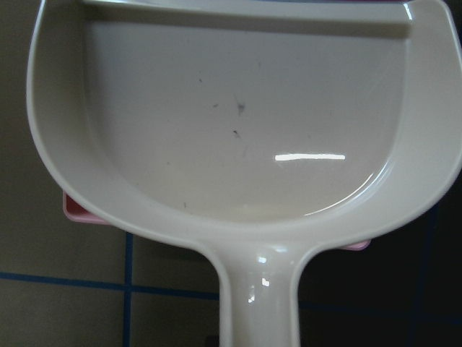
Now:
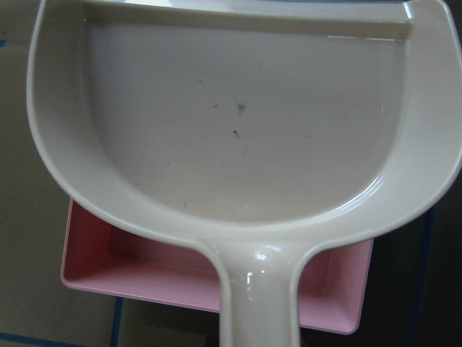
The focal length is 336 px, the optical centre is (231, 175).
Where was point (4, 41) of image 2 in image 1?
out of view
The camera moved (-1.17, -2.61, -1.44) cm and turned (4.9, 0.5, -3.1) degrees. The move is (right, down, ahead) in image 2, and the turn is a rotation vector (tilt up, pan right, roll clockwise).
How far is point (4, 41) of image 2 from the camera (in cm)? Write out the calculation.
Same point in image 1: out of view, so can't triangulate
Depth by eye ≈ 46.2 cm
